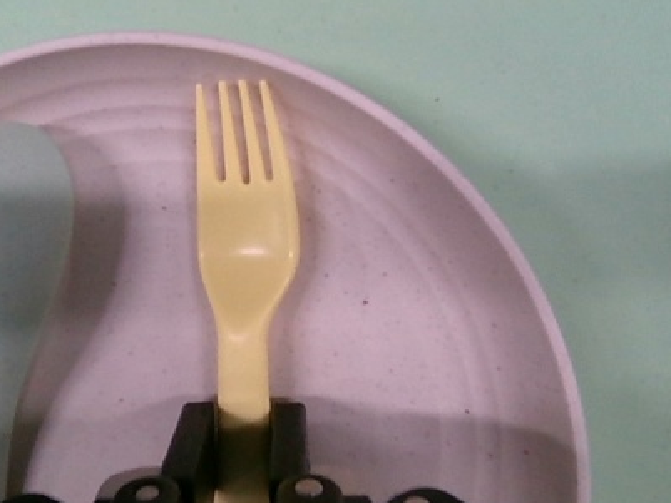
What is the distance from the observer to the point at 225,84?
0.478ft

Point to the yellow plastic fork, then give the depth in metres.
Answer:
(243, 228), 0.150 metres

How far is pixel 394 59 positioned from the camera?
162mm

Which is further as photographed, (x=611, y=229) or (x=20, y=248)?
(x=611, y=229)

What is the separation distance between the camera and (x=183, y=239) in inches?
6.36

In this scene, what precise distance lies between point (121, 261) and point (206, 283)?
0.027 metres

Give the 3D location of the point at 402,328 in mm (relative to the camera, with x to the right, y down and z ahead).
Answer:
(16, 19, 164)

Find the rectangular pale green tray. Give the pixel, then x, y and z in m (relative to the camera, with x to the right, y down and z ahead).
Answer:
(619,66), at (0.070, -0.046, 0.162)

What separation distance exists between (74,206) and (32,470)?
72 millimetres

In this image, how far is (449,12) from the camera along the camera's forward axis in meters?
0.161

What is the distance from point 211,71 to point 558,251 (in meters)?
0.095

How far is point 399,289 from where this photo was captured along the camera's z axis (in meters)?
0.163

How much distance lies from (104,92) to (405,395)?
0.105m

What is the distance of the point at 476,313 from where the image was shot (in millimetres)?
157

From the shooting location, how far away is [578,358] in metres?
0.168

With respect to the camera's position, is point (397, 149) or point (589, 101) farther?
point (589, 101)

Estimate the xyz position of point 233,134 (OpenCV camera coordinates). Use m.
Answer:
(-0.024, -0.027, 0.148)

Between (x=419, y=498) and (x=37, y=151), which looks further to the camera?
(x=37, y=151)

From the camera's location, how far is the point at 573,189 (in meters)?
0.164
